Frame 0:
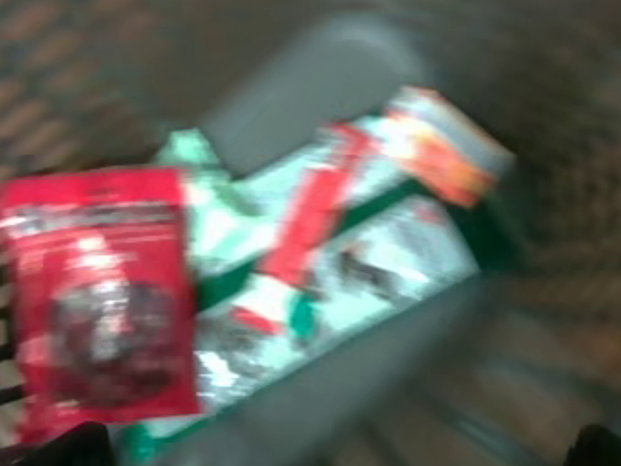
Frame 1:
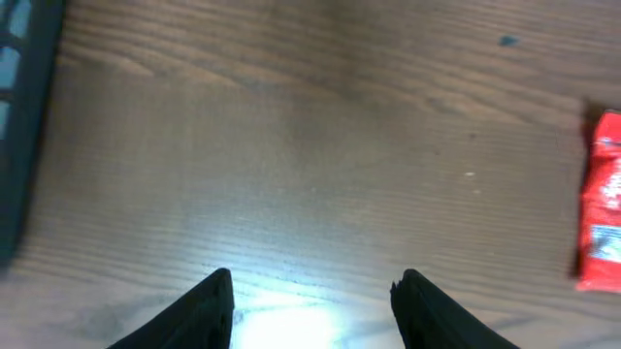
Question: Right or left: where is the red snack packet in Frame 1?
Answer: Right

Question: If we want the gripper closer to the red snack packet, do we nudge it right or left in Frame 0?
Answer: Left

